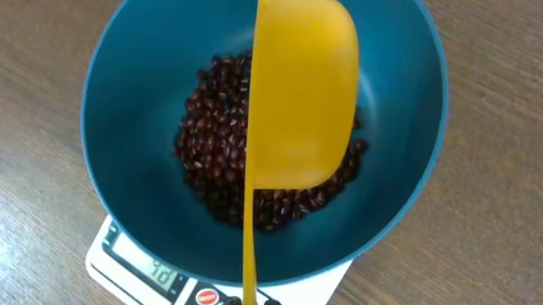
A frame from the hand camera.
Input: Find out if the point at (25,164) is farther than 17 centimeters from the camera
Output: Yes
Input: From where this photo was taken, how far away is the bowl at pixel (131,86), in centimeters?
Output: 22.5 centimeters
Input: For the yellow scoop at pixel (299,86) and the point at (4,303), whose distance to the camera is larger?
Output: The point at (4,303)
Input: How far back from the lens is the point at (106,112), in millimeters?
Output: 209 millimeters
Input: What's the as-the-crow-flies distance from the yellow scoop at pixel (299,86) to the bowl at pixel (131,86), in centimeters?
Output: 13.8 centimeters
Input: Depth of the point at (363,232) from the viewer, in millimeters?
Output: 180 millimeters
